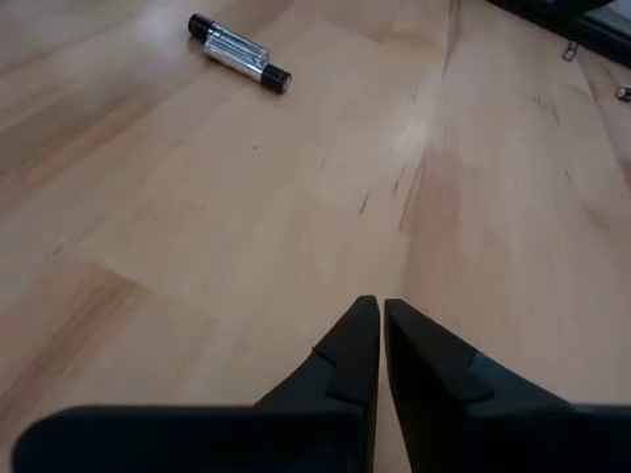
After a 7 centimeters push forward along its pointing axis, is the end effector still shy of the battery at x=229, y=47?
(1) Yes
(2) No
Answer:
(1)
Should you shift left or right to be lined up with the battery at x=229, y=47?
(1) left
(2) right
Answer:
(1)
